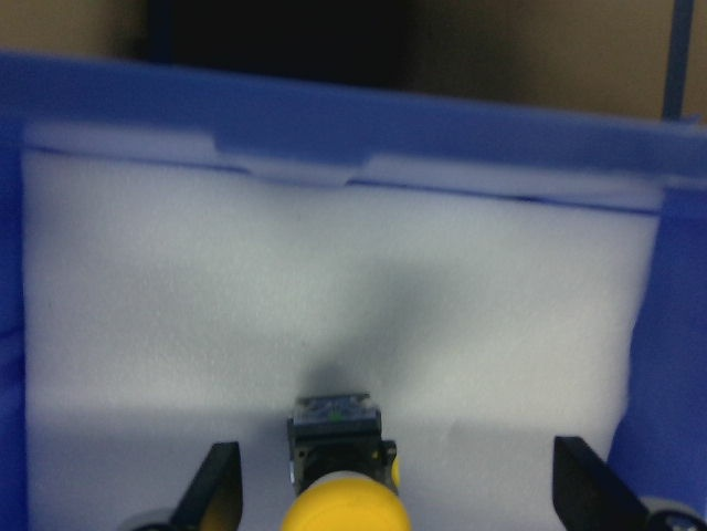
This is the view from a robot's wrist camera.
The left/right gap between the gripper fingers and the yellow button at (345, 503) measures 0.015 meters left.
